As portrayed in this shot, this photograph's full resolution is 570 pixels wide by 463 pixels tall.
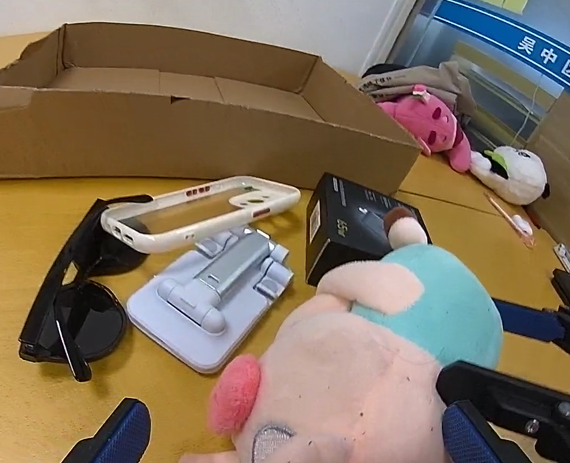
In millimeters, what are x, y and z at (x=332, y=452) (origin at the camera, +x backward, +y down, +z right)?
(-90, 65, 14)

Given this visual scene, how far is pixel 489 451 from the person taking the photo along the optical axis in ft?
0.222

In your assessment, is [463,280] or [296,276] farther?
[296,276]

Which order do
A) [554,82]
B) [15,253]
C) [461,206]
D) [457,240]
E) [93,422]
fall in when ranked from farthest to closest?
[554,82]
[461,206]
[457,240]
[15,253]
[93,422]

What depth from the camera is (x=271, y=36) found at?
1.025 meters

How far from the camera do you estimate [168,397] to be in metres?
0.163

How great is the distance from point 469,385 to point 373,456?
0.129 ft

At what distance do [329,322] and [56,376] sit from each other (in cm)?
14.6

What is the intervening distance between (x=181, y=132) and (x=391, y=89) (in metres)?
0.648

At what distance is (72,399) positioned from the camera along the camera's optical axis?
142 mm

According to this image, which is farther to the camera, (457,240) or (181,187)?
(457,240)

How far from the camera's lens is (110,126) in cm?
25.0

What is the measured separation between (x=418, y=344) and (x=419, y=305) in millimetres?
19

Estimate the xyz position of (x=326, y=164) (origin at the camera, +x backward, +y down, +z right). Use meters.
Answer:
(-0.354, -0.069, 0.041)

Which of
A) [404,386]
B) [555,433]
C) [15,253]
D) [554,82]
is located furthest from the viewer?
[554,82]

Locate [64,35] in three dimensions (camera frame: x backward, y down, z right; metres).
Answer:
(-0.424, -0.337, -0.349)

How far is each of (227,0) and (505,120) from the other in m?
0.868

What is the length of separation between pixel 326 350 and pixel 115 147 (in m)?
0.244

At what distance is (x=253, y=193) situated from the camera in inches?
12.33

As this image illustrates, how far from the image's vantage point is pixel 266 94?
58.7 centimetres

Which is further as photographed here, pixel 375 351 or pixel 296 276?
pixel 296 276

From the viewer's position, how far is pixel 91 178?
0.919 ft

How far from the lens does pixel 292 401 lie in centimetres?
11.0
